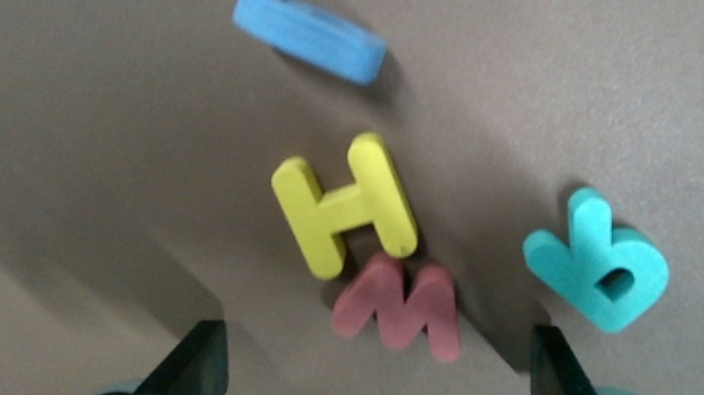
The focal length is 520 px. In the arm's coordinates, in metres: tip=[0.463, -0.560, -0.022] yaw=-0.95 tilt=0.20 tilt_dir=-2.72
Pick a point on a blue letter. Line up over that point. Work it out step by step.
Blue letter: pixel (310, 32)
Where the gripper would land: (380, 350)
Gap right in the picture: about -0.007 m
Gap up in the picture: about 0.101 m
Picture right, in the arm's axes = (cos(yaw), sin(yaw)) = (cos(-0.95), sin(-0.95)) = (0.582, -0.813)
Picture up, in the arm's axes = (-sin(yaw), cos(yaw)) = (0.813, 0.582)
Move = gap right * picture right + gap up * picture up = -0.007 * (0.582, -0.813) + 0.101 * (0.813, 0.582) = (0.078, 0.064) m
Target = tip + move = (0.463, -0.560) + (0.078, 0.064) = (0.541, -0.496) m
Length of the move = sqrt(0.078^2 + 0.064^2) = 0.101 m
Lined up to begin with (within 0.02 m)? 0.101 >= 0.02, so no
